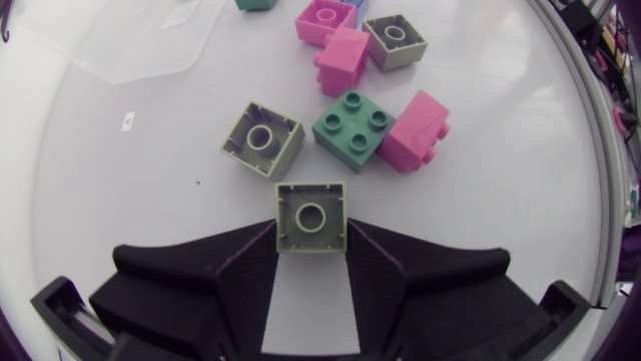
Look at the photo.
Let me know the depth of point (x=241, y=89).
144 millimetres

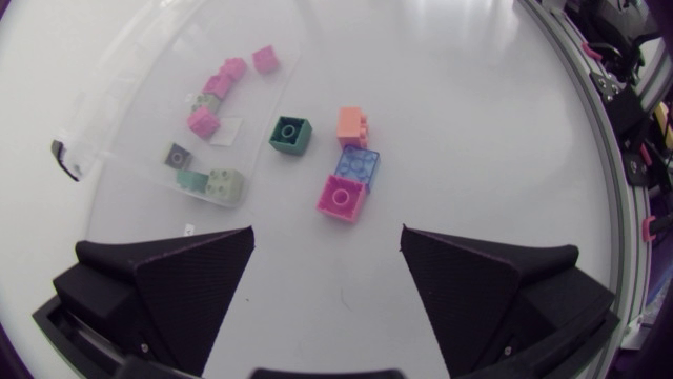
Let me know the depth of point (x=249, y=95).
295 millimetres

